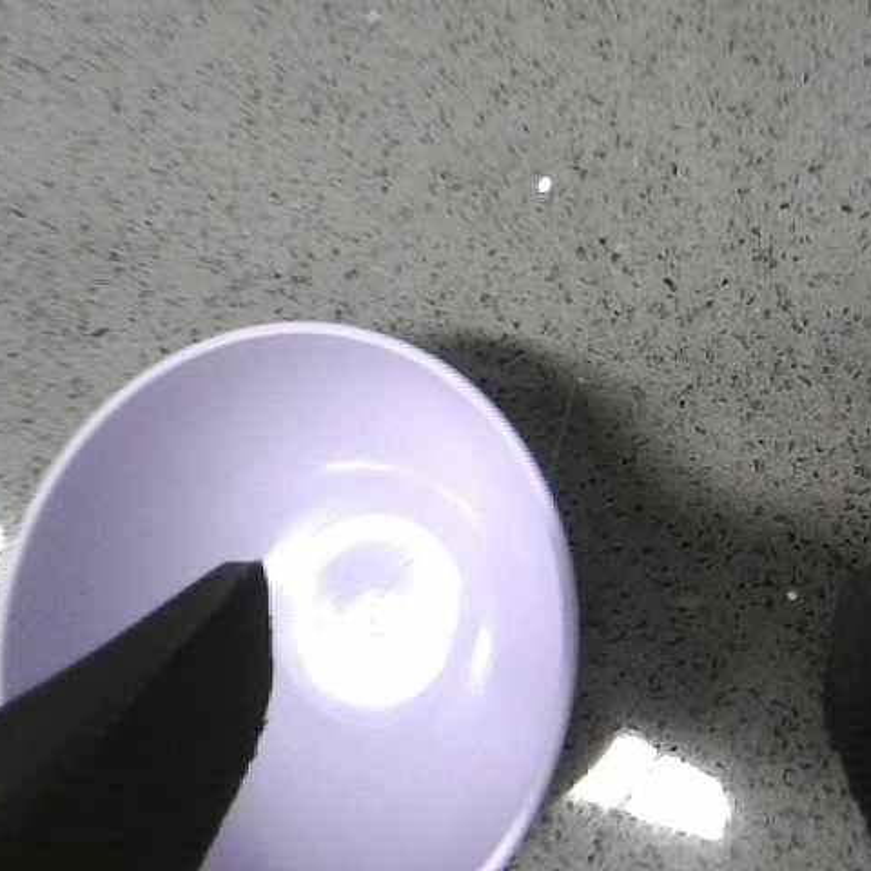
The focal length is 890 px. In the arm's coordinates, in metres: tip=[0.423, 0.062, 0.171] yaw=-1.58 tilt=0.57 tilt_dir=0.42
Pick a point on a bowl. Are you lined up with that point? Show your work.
Bowl: at (327, 452)
Going straight down, the gripper lands at: (659, 588)
Error right in the picture ≈ -0.084 m
Error up in the picture ≈ 0.033 m
Picture right, in the arm's axes = (cos(yaw), sin(yaw)) = (cos(-1.58), sin(-1.58)) = (-0.009, -1.000)
Picture up, in the arm's axes = (-sin(yaw), cos(yaw)) = (1.000, -0.009)
Move = error right × picture right + error up × picture up = -0.084 × (-0.009, -1.000) + 0.033 × (1.000, -0.009) = (0.034, 0.084) m
Goal = tip + move = (0.423, 0.062) + (0.034, 0.084) = (0.457, 0.146) m
Length of the move = √(0.034² + 0.084²) = 0.091 m
Lined up (within 0.02 m)? 0.091 ≥ 0.02, so no
